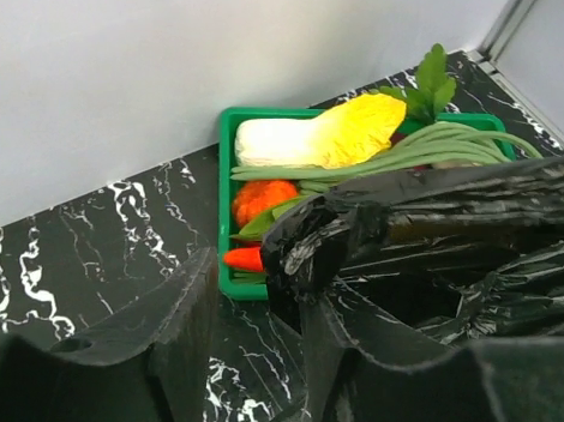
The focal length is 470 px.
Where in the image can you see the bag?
(477, 245)

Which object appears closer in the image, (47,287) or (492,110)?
(47,287)

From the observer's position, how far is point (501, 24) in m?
0.767

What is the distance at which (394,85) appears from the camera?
2.388ft

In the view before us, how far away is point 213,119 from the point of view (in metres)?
0.593

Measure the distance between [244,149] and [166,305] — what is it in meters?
0.478

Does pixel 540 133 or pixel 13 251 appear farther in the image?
pixel 540 133

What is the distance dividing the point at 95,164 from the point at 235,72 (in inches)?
7.85

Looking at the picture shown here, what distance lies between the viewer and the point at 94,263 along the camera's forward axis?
1.752ft

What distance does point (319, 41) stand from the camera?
1.900 ft

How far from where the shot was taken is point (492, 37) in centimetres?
79.2

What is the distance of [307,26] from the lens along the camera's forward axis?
54.7cm

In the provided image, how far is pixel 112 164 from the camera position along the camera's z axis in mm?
560

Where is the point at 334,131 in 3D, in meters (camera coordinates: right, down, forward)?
(0.061, -0.094, 0.550)

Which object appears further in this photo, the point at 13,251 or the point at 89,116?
the point at 13,251

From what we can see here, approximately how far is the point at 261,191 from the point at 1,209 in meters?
0.298

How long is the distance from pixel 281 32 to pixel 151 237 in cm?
28.5

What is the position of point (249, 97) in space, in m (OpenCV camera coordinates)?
(-0.043, -0.146, 0.596)
